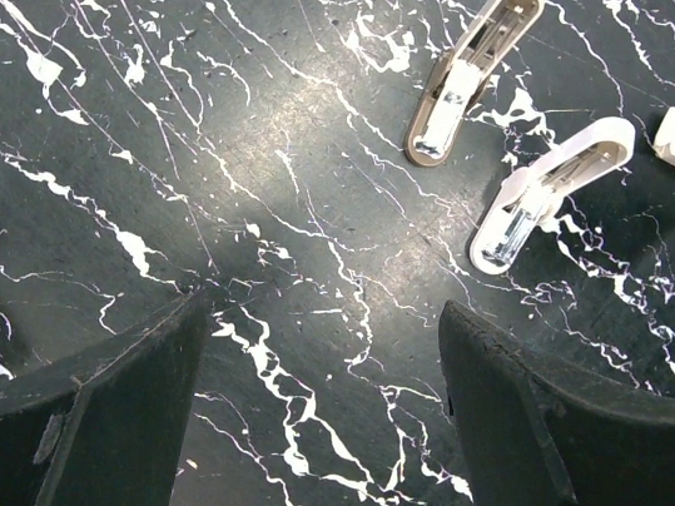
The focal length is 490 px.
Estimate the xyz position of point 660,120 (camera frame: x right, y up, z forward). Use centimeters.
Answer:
(21.2, 8.7, 32.4)

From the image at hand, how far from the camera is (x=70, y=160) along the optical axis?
0.268 metres

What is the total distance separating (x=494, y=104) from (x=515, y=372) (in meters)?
0.251

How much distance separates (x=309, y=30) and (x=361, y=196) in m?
0.100

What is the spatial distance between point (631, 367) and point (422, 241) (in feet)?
0.574

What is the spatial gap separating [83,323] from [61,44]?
15.6cm

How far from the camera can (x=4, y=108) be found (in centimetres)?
26.0

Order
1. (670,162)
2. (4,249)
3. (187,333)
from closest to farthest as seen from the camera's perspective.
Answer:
(187,333) < (4,249) < (670,162)

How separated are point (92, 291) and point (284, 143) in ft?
0.458

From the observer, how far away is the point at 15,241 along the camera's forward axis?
0.878 ft

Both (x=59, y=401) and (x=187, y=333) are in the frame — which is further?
(x=187, y=333)

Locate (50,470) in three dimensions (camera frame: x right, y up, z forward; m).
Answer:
(-0.040, -0.030, 0.067)

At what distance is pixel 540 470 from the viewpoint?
0.078m

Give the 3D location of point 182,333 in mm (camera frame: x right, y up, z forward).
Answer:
(-40, -21, 126)

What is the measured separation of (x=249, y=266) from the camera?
0.952ft

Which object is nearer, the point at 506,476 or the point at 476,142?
the point at 506,476

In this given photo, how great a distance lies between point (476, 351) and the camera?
0.362 ft

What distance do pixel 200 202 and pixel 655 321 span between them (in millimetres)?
311

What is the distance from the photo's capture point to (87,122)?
0.878 feet

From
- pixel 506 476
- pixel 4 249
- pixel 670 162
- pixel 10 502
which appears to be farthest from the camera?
pixel 670 162

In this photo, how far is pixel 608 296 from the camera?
1.083ft

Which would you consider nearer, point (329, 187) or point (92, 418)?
point (92, 418)

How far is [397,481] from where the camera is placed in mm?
319
